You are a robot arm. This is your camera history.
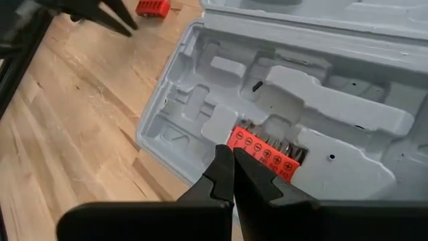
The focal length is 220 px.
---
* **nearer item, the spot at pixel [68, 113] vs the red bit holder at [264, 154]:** the red bit holder at [264, 154]
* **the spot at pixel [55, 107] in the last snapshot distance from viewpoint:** 13 in
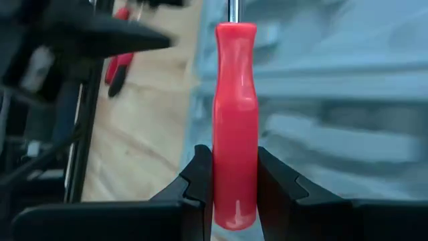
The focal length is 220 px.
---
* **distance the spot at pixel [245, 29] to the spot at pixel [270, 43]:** 4 in
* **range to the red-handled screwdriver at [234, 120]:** 3 in
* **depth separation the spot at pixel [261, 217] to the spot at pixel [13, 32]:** 2 in
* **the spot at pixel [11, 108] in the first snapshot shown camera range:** 17 in
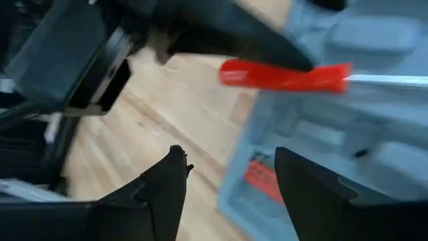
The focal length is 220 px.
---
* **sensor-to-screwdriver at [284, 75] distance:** 5 in
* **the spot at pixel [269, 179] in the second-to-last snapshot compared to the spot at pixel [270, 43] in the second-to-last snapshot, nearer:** the spot at pixel [269, 179] in the second-to-last snapshot
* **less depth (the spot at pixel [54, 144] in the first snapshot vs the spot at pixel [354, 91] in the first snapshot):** the spot at pixel [354, 91] in the first snapshot
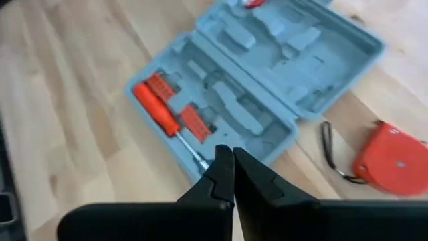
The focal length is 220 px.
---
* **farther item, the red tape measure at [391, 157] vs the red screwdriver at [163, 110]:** the red screwdriver
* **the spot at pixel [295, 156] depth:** 10 in
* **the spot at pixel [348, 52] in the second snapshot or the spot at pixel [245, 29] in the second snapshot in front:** the spot at pixel [245, 29] in the second snapshot
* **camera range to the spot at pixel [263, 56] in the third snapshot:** 4 in
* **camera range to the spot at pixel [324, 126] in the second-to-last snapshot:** 6 in
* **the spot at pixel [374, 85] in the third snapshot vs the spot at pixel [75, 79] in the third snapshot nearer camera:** the spot at pixel [75, 79] in the third snapshot
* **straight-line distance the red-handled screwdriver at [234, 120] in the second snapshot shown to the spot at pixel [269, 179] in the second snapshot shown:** 1 in
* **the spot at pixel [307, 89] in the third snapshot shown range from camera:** 5 in
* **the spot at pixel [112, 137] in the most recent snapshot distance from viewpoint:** 12 in
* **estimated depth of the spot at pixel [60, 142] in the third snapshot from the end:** 19 in
